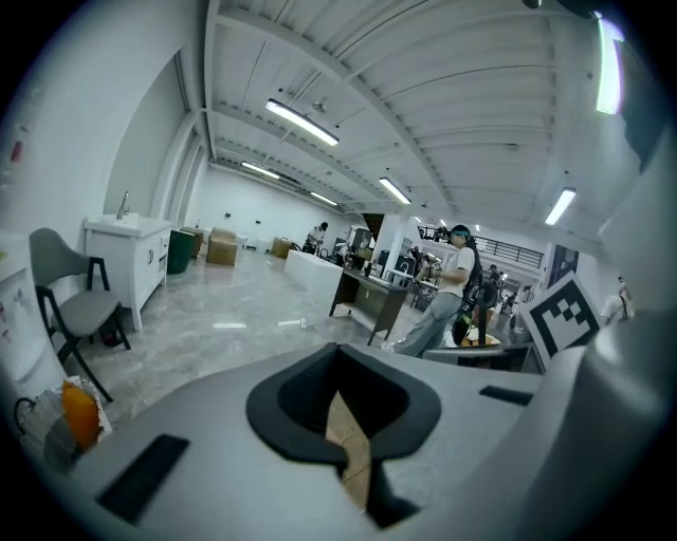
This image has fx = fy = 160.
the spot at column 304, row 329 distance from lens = 1.76 m
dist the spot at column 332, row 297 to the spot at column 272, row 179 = 4.18 m
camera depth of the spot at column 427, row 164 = 2.25 m
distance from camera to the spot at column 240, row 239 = 4.75 m
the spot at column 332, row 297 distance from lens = 3.20 m
